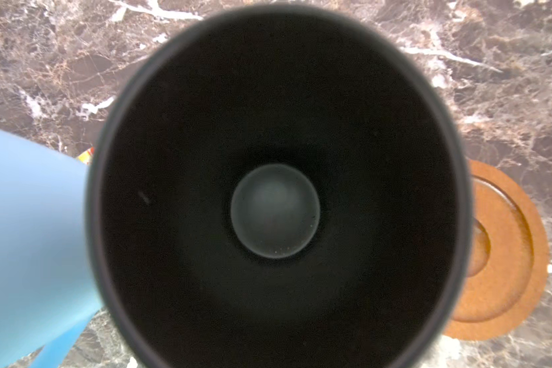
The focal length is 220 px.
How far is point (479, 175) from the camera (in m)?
0.153
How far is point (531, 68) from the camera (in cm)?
17.2
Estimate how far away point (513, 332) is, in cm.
15.2
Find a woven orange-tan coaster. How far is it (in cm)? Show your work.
Pixel: (505, 280)
Endpoints: (490, 337), (514, 182)
Span in the image = √((514 - 490)² + (337 - 182)²) = 157 px
Real span ≈ 9.8 cm
Depth = focal length × real span / span in the image = 220 × 9.8 / 157 = 13.7 cm
